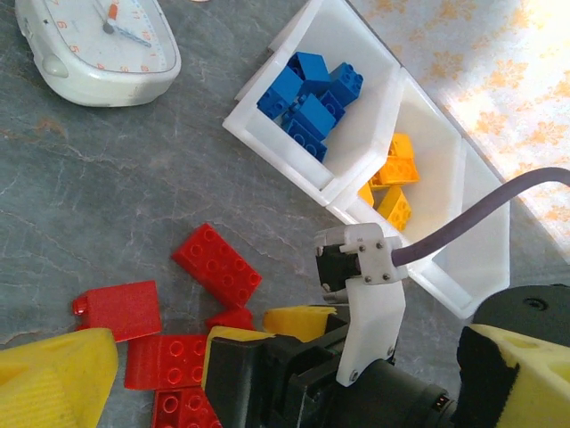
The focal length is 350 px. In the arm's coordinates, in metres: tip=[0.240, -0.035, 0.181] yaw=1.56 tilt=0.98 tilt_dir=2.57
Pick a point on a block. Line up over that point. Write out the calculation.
Block: pixel (163, 361)
Where the gripper would land: (134, 338)
Gap right in the image: about 0.022 m
Gap up in the image: about -0.014 m
Image right, in the arm's axes = (cos(yaw), sin(yaw)) = (cos(1.56), sin(1.56)) = (0.011, 1.000)
Image up, in the arm's axes = (-sin(yaw), cos(yaw)) = (-1.000, 0.011)
Move = gap right * image right + gap up * image up = 0.022 * (0.011, 1.000) + (-0.014) * (-1.000, 0.011) = (0.014, 0.022) m
Target = tip + move = (0.240, -0.035) + (0.014, 0.022) = (0.254, -0.013) m
Length of the move = sqrt(0.014^2 + 0.022^2) = 0.026 m
Lined up before the move (within 0.02 m)? 0.026 >= 0.02, so no
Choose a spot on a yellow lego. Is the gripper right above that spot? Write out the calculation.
Yellow lego: pixel (394, 209)
Where the gripper would land: (134, 338)
Gap right in the image: about 0.254 m
Gap up in the image: about 0.129 m
Image right, in the arm's axes = (cos(yaw), sin(yaw)) = (cos(1.56), sin(1.56)) = (0.011, 1.000)
Image up, in the arm's axes = (-sin(yaw), cos(yaw)) = (-1.000, 0.011)
Move = gap right * image right + gap up * image up = 0.254 * (0.011, 1.000) + 0.129 * (-1.000, 0.011) = (-0.126, 0.255) m
Target = tip + move = (0.240, -0.035) + (-0.126, 0.255) = (0.114, 0.220) m
Length of the move = sqrt((-0.126)^2 + 0.255^2) = 0.284 m
Lined up (within 0.02 m)? 0.284 >= 0.02, so no
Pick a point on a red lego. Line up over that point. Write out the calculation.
Red lego: pixel (126, 308)
Where the gripper would land: (134, 338)
Gap right in the image: about -0.007 m
Gap up in the image: about 0.017 m
Image right, in the arm's axes = (cos(yaw), sin(yaw)) = (cos(1.56), sin(1.56)) = (0.011, 1.000)
Image up, in the arm's axes = (-sin(yaw), cos(yaw)) = (-1.000, 0.011)
Move = gap right * image right + gap up * image up = -0.007 * (0.011, 1.000) + 0.017 * (-1.000, 0.011) = (-0.017, -0.007) m
Target = tip + move = (0.240, -0.035) + (-0.017, -0.007) = (0.223, -0.042) m
Length of the move = sqrt((-0.017)^2 + (-0.007)^2) = 0.018 m
Lined up before the move (within 0.02 m)? 0.018 < 0.02, so yes
